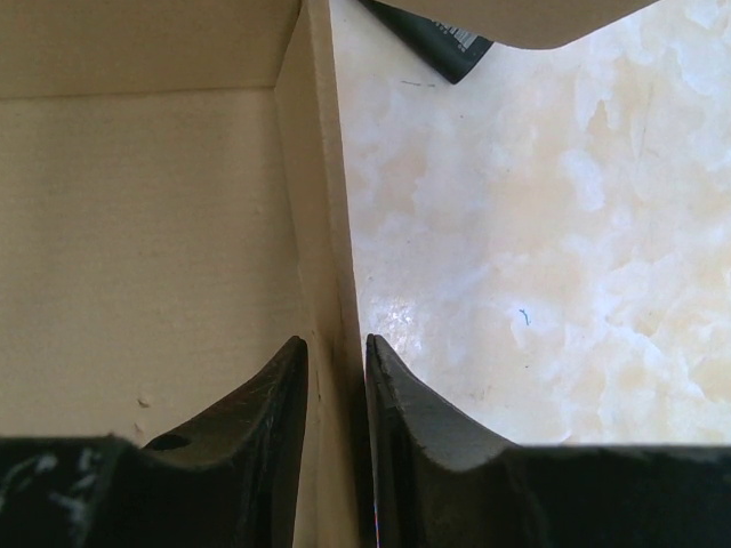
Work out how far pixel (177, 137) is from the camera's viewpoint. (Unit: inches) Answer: 6.4
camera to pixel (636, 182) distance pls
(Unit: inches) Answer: 7.7
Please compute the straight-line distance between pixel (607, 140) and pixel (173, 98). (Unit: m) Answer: 0.160
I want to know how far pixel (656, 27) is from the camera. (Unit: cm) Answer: 19.4
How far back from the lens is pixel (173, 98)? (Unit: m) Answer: 0.163
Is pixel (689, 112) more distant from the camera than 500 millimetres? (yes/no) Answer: No.
